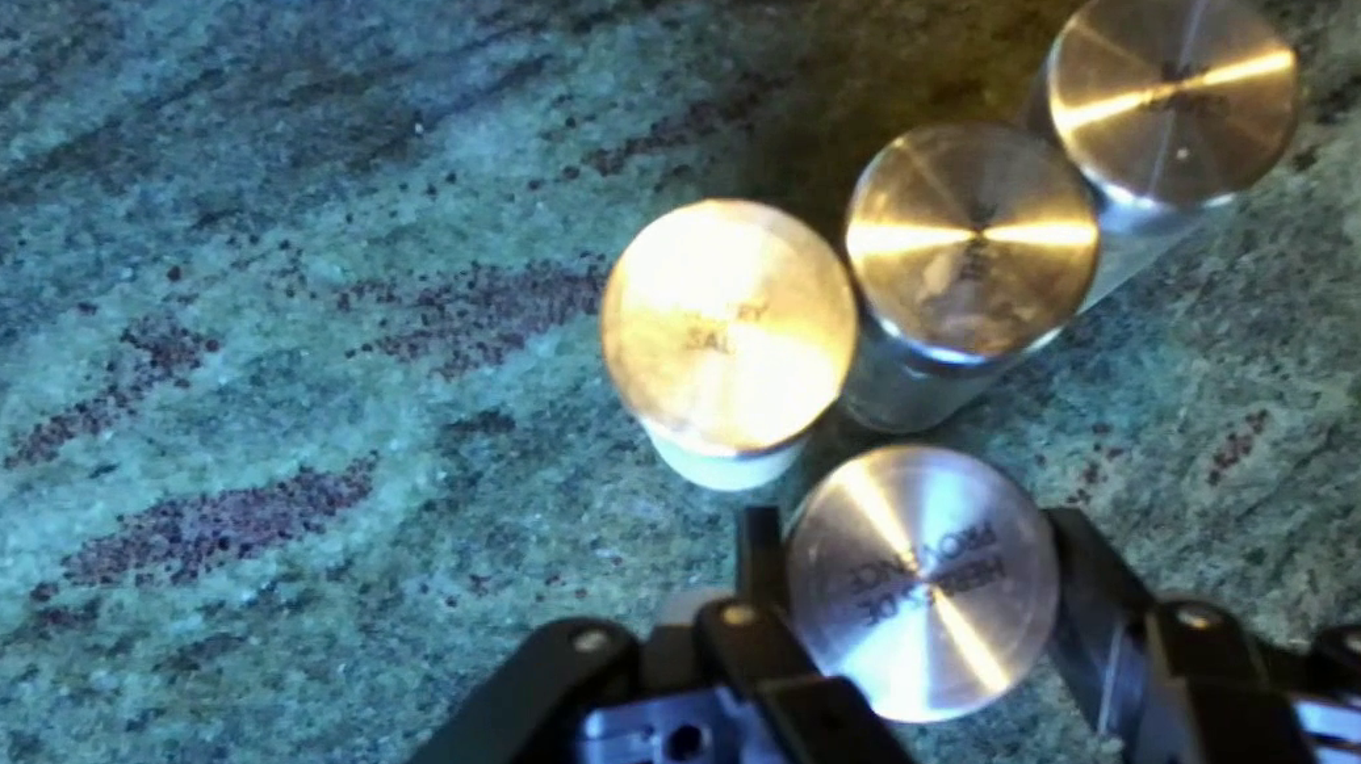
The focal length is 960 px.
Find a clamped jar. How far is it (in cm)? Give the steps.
Location: (922, 590)
Edge pixels: (809, 491), (1034, 666)
Apparent size = √((1034 − 809)² + (666 − 491)²) = 285 px
Actual size ≈ 4.2 cm
Distance from the camera = focal length × actual size ÷ apparent size = 960 × 4.2 ÷ 285 = 14.1 cm
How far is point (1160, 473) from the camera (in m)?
0.252
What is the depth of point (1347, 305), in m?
0.255
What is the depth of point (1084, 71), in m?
0.167
